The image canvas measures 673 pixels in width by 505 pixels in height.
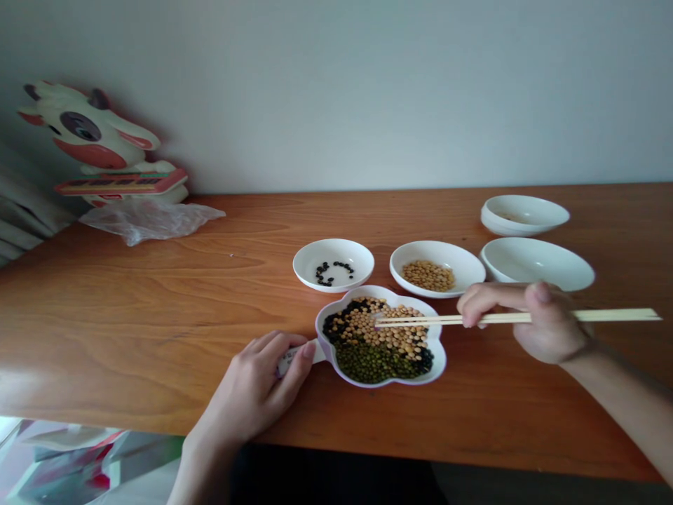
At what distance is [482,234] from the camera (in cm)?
44.1

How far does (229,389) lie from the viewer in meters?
0.194

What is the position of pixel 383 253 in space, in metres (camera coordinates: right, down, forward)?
(0.083, 0.003, 0.395)

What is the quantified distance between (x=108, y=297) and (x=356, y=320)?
410 millimetres

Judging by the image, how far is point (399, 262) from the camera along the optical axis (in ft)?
1.144

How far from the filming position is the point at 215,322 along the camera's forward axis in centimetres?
29.8

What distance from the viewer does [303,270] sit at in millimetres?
328

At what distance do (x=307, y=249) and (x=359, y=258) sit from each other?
82mm

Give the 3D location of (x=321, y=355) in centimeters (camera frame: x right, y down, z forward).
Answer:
(-1.6, 14.6, 23.0)

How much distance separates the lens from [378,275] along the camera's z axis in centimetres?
36.0

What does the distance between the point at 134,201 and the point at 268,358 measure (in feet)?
1.848

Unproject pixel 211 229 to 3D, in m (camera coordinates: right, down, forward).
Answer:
(-0.283, -0.068, 0.470)

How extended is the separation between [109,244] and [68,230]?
0.599 ft

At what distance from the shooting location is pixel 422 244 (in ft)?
1.107

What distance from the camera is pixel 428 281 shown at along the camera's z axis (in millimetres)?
333

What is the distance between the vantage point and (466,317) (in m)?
0.203

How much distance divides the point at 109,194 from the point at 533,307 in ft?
2.484

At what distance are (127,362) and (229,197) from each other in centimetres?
51.2
